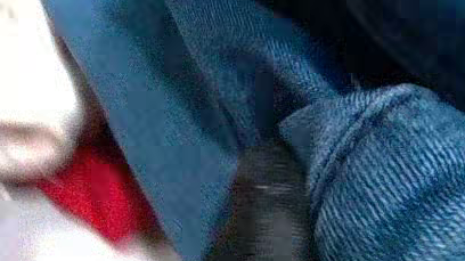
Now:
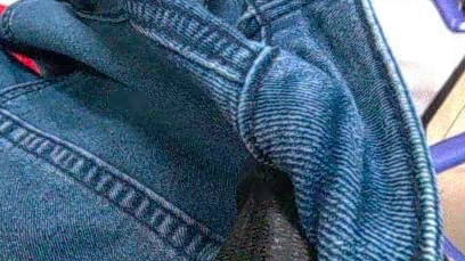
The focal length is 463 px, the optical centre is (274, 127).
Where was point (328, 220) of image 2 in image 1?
moved
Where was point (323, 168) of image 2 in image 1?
moved
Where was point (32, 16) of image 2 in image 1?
out of view
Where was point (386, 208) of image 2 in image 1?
moved
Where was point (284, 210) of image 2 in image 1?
on the gripper
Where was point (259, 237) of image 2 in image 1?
on the gripper
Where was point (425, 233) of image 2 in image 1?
on the gripper
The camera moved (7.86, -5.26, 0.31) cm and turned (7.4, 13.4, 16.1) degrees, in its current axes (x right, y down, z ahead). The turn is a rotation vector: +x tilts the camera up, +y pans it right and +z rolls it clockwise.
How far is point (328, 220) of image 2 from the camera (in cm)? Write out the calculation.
Match in image 1: it moved, so can't triangulate
Depth ≈ 6.3 cm
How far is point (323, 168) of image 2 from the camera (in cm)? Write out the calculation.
Match in image 1: it moved, so can't triangulate
Depth ≈ 6.8 cm
